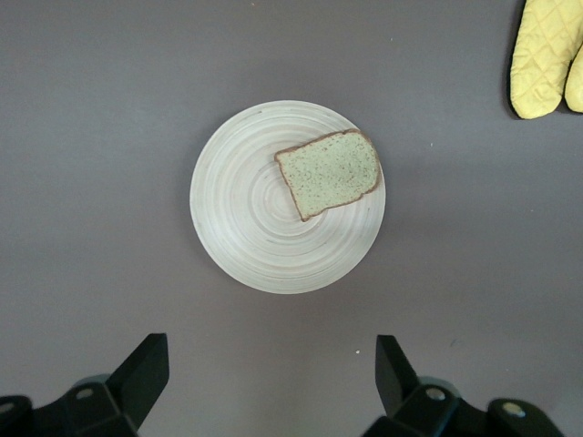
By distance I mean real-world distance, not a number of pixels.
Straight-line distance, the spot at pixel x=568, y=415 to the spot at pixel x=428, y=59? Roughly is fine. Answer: 78 cm
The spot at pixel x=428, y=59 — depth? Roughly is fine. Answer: 57 cm
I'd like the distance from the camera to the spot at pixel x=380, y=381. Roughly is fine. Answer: 14 cm
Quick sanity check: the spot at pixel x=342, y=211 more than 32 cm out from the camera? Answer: yes
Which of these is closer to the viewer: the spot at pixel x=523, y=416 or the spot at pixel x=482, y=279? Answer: the spot at pixel x=523, y=416
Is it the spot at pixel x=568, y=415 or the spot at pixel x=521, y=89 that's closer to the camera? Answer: the spot at pixel x=521, y=89
